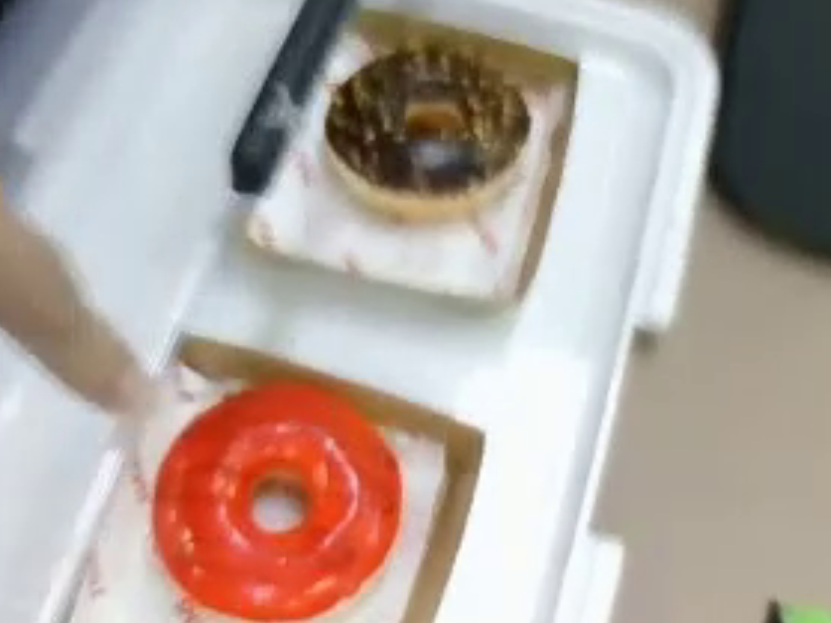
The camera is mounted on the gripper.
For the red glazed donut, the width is 90 millimetres.
